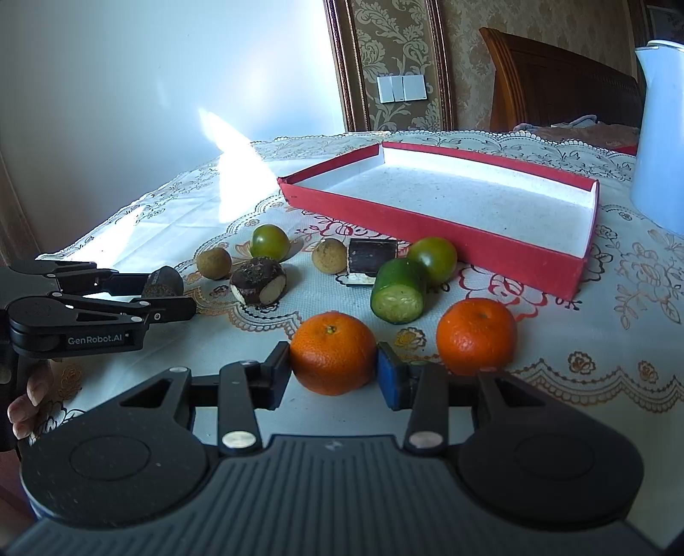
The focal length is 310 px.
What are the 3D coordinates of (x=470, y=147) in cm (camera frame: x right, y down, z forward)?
(24.8, -22.1, 50.4)

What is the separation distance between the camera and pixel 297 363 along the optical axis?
0.416 feet

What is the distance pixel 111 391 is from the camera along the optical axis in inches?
6.35

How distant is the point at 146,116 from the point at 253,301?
0.915 m

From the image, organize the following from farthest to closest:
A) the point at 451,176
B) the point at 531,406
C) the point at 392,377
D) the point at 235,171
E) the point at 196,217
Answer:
the point at 235,171 > the point at 196,217 > the point at 451,176 > the point at 392,377 > the point at 531,406

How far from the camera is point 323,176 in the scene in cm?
39.6

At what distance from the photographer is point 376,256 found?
20.2 centimetres

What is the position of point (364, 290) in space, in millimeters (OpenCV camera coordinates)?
(23, 14, 219)

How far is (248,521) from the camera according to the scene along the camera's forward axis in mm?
35

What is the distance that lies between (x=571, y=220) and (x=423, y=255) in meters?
0.189

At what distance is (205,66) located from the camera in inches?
29.87

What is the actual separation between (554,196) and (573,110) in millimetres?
1323

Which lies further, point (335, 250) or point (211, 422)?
point (335, 250)

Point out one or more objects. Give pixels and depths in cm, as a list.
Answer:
- red tray (526, 259): 17.8 cm

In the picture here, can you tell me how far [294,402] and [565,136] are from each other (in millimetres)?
1258

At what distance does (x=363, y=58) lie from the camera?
31.92 inches

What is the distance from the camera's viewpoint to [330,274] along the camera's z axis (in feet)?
0.782

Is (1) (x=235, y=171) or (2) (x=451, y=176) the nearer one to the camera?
(2) (x=451, y=176)
